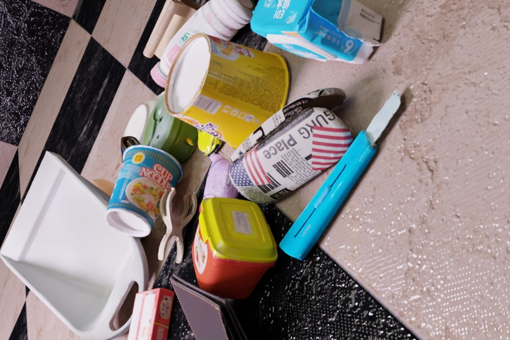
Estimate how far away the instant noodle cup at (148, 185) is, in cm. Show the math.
Edges: (159, 149), (121, 231)
Physical size ≈ 13.4 cm
Apparent size = √((159 - 121)² + (231 - 149)²) = 90 px
Focal length ≈ 560 px
Distance = focal length × physical size / apparent size = 560 × 13.4 / 90 = 83.4 cm
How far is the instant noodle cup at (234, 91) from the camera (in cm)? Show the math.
Edges: (179, 52), (282, 107)
Physical size ≈ 14.9 cm
Apparent size = √((282 - 179)² + (107 - 52)²) = 117 px
Distance = focal length × physical size / apparent size = 560 × 14.9 / 117 = 71.3 cm
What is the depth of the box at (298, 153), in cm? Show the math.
Edges: (228, 175), (345, 96)
Physical size ≈ 14.9 cm
Apparent size = √((345 - 228)² + (175 - 96)²) = 141 px
Distance = focal length × physical size / apparent size = 560 × 14.9 / 141 = 59.2 cm
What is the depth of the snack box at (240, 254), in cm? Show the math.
Edges: (234, 198), (234, 299)
Physical size ≈ 10.8 cm
Apparent size = 299 - 198 = 101 px
Distance = focal length × physical size / apparent size = 560 × 10.8 / 101 = 59.9 cm
